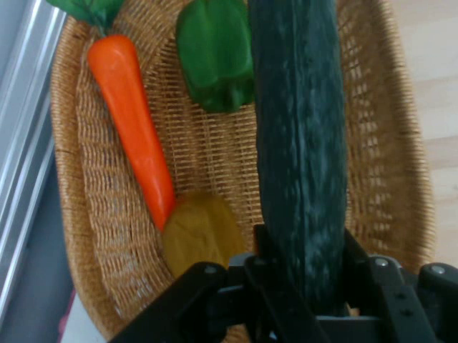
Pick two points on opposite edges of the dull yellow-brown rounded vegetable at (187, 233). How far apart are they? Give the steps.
True span ≈ 6.3 cm
Opposite edges: (161, 239), (237, 223)
Span in the image = √((237 - 161)² + (239 - 223)²) = 78 px
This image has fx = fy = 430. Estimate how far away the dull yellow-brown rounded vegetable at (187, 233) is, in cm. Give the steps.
Depth = focal length × true span / span in the image = 430 × 6.3 / 78 = 34.7 cm
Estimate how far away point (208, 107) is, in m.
0.357
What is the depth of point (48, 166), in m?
0.432
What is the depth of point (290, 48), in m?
0.136
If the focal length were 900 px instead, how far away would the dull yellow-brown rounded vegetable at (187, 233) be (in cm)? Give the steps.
Depth = focal length × true span / span in the image = 900 × 6.3 / 78 = 72.7 cm
